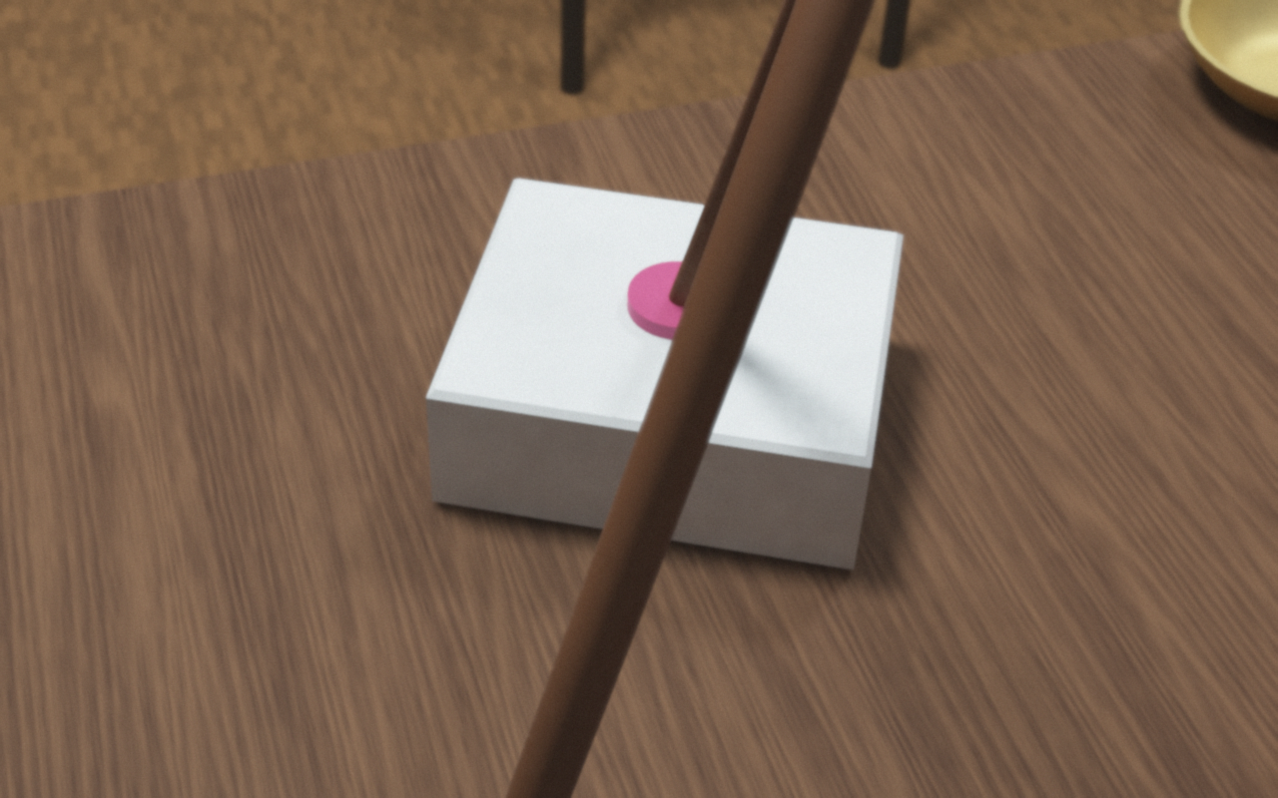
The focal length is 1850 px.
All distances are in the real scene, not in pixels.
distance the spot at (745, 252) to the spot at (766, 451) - 30.2 centimeters.
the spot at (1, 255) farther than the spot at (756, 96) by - 18.1 centimeters.
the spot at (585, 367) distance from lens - 51.6 centimeters.
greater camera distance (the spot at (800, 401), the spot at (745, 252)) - The spot at (800, 401).
